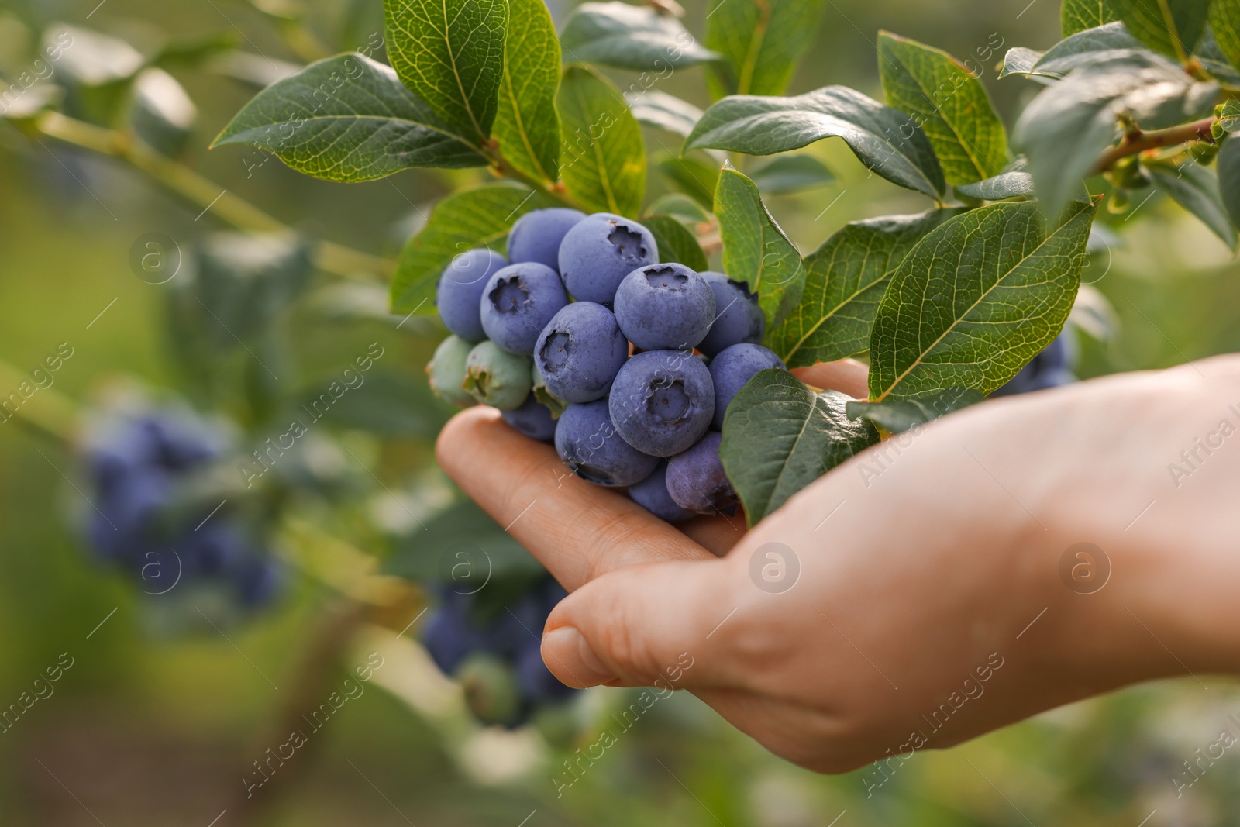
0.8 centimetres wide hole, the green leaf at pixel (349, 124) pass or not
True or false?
false
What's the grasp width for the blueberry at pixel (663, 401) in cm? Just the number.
1.6
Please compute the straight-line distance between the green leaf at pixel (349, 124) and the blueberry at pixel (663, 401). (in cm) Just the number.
6.7
